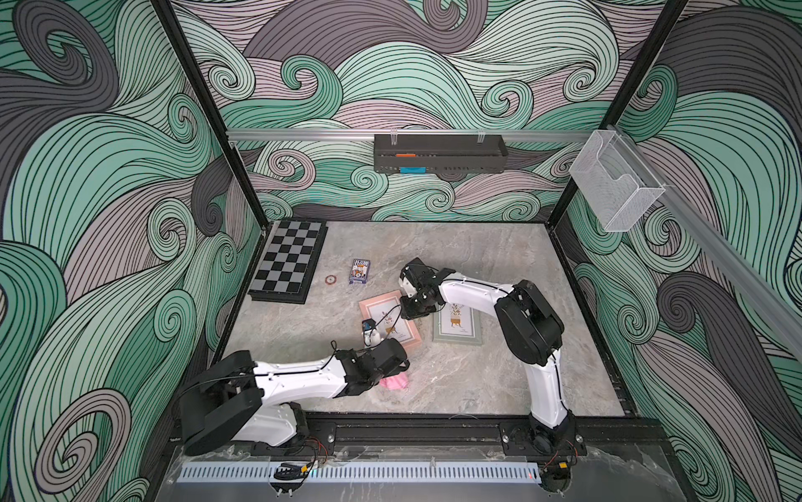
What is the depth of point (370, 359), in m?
0.651
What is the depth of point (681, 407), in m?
0.721
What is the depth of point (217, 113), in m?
0.917
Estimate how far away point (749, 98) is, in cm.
58.3
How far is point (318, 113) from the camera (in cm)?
93.6
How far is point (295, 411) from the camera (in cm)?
65.5
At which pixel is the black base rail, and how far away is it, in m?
(323, 436), 0.749 m
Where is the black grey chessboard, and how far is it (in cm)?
(284, 271), 103.8 cm
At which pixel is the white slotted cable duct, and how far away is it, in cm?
(240, 475), 70.4 cm
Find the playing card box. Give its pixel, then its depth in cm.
(359, 275), 105.1 cm
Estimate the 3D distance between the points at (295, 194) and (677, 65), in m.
1.169
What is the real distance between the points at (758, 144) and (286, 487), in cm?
118.4
